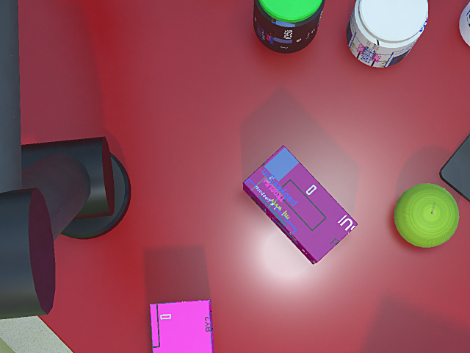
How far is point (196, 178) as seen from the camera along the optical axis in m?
1.214

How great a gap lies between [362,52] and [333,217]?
0.207 meters

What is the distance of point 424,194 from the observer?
1145 mm

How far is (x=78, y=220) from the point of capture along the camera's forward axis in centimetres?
117.4

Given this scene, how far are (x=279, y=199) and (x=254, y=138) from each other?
117 mm

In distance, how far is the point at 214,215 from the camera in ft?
3.965

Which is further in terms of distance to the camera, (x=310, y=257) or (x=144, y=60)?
(x=144, y=60)

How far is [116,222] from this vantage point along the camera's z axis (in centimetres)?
118.3

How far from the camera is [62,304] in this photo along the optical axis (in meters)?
1.198

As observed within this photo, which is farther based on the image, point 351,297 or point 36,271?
point 351,297

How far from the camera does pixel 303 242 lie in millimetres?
1126

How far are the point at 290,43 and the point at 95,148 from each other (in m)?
0.278

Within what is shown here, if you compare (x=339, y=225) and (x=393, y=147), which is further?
(x=393, y=147)

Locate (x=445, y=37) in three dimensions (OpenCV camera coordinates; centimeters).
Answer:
(26.1, -17.2, 123.2)

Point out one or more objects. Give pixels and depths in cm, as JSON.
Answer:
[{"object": "box", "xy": [299, 205], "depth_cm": 113.1}]

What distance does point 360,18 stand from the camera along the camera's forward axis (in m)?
1.116

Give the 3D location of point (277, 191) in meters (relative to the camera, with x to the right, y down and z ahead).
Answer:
(0.049, 0.017, 1.133)

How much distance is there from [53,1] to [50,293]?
63.3cm
